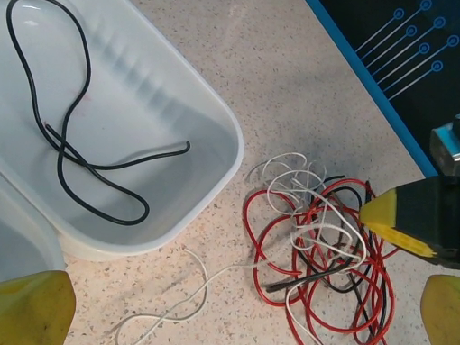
The gap from the gripper tips to the white plastic tray at (148, 102) is around 25.9 centimeters.
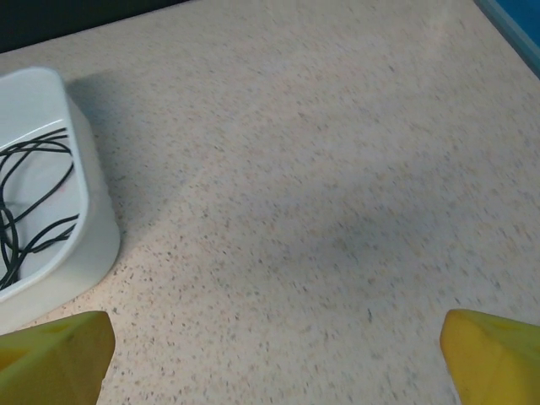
The gap from the gripper tips to the white tray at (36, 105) is around 38.8 centimeters.
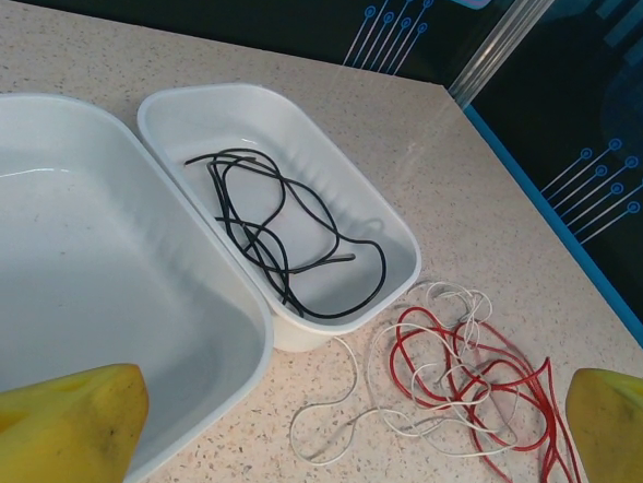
The gap from the gripper tips to the white plastic tray at (188, 122) is around 34.6 centimeters.
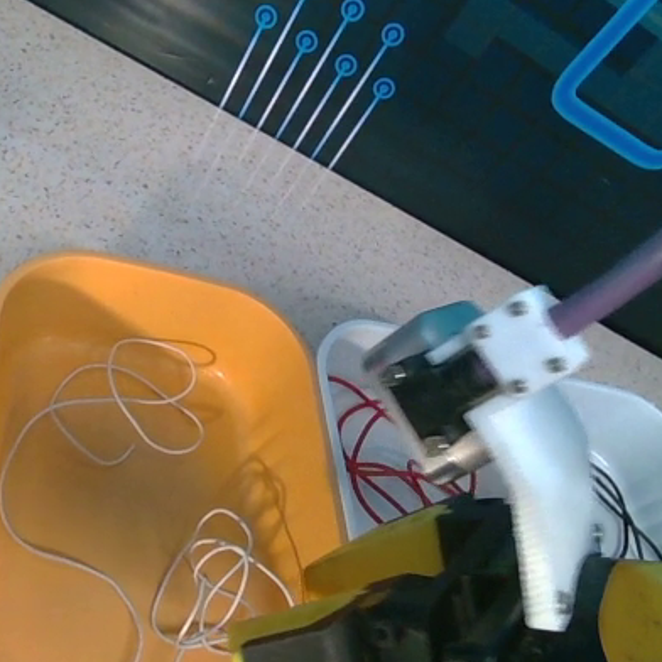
The gap from the gripper tips to the orange tray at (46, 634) is around 22.3 centimeters.
